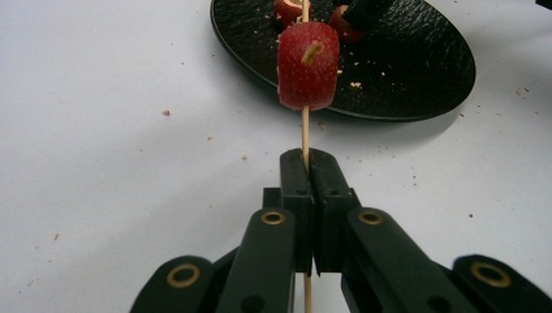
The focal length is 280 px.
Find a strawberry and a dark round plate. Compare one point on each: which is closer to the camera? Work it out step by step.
Strawberry: at (309, 41), depth ~ 8.0 cm
Dark round plate: at (406, 76), depth ~ 21.3 cm
Compare the depths: 8.0 < 21.3
Closer to the camera: strawberry
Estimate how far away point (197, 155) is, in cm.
15.8
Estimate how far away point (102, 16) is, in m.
0.216
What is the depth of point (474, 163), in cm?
18.7
